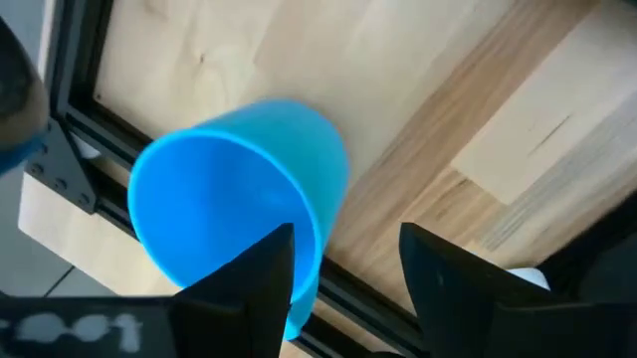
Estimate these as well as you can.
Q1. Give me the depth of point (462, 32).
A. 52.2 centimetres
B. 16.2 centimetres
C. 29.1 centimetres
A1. B.

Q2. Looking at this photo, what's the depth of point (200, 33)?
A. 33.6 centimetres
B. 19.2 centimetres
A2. B.

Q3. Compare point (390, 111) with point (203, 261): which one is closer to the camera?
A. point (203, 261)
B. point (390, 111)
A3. A.

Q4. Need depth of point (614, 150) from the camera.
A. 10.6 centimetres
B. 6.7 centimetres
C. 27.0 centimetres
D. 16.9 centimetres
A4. D.

